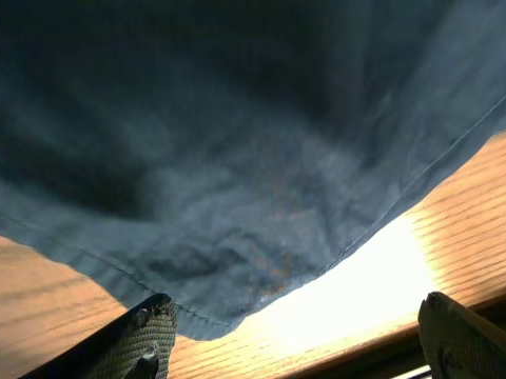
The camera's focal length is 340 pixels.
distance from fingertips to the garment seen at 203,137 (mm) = 67
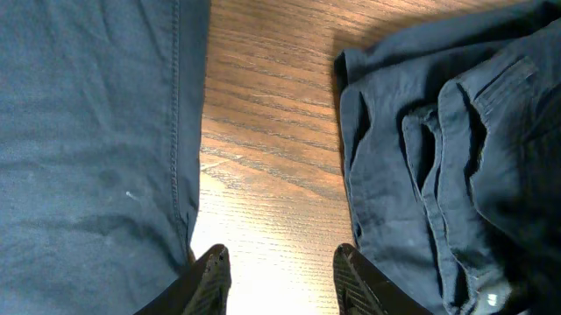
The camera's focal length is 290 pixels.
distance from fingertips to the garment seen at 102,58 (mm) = 140
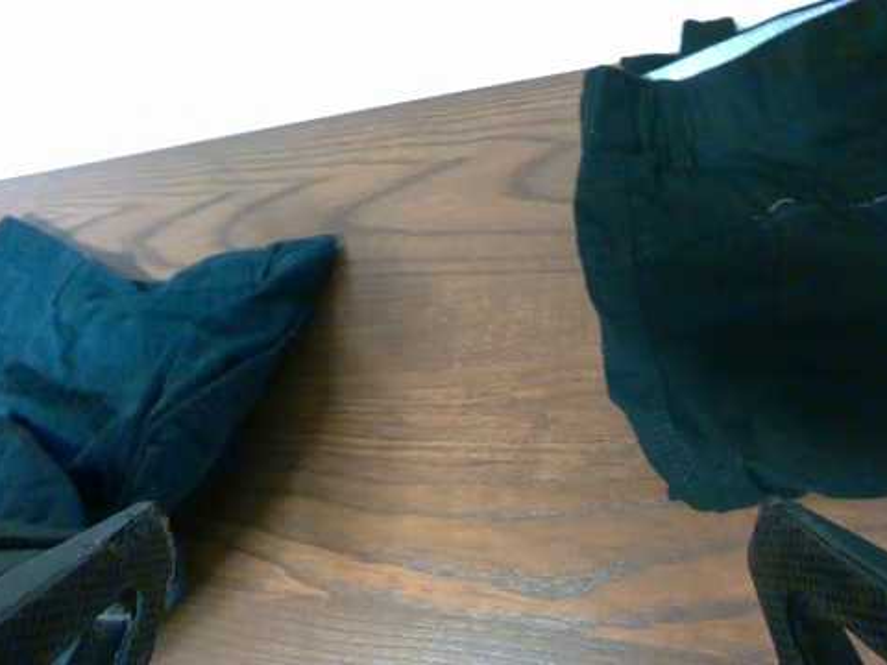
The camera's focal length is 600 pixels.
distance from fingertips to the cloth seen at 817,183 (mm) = 268
